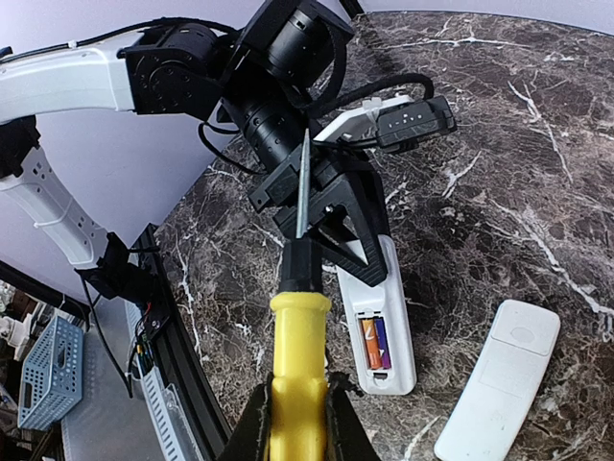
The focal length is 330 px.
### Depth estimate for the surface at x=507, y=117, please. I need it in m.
0.308 m

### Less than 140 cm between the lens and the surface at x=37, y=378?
Yep

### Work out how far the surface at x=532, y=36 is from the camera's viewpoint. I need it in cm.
33.2 cm

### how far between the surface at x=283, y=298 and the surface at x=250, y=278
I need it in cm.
33.4 cm

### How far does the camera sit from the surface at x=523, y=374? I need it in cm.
18.2 cm

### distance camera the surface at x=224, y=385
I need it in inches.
14.0 in

